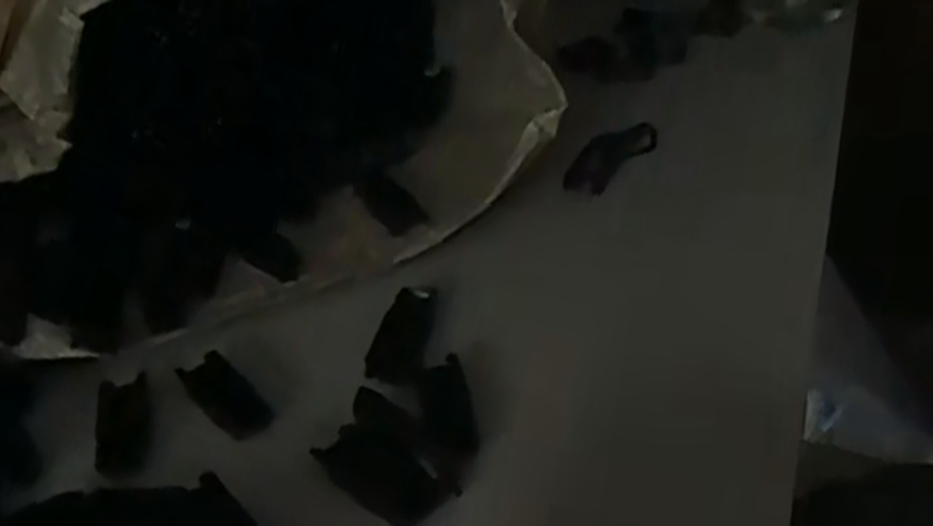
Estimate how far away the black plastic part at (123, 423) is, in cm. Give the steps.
Opposite edges: (124, 384), (124, 473)
Real span ≈ 4.1 cm
Span in pixels = 473 − 384 = 89 px
Focal length ≈ 1000 px
Depth = focal length × real span / span in pixels = 1000 × 4.1 / 89 = 46.1 cm
